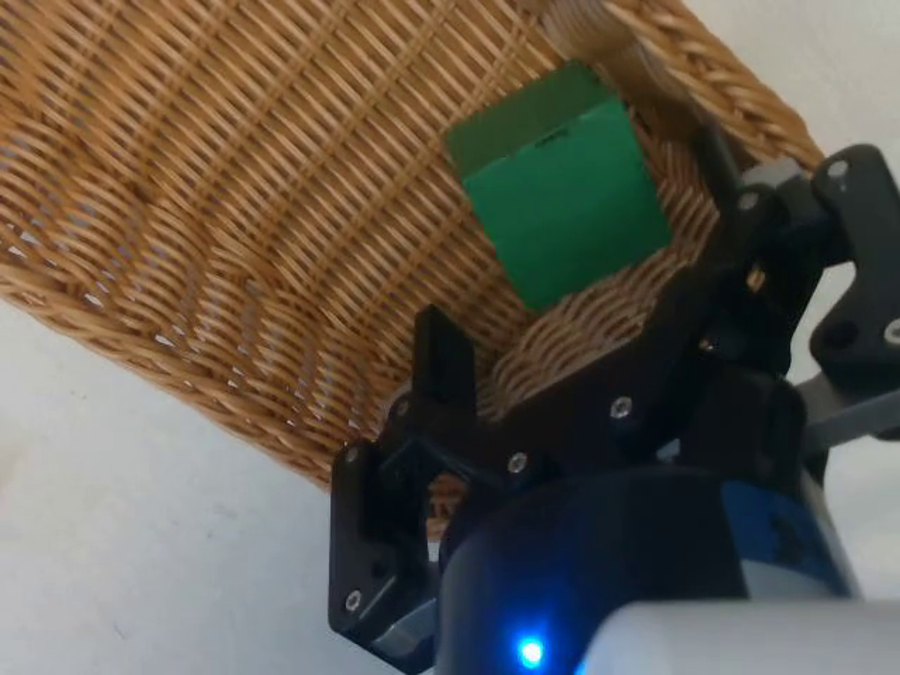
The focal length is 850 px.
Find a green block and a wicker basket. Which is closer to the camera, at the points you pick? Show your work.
Green block: at (557, 183), depth ≈ 24.2 cm
Wicker basket: at (235, 207), depth ≈ 29.8 cm
Depths: 24.2 < 29.8
Closer to the camera: green block
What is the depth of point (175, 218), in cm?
29.3
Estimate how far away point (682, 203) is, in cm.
29.7
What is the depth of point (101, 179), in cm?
28.0
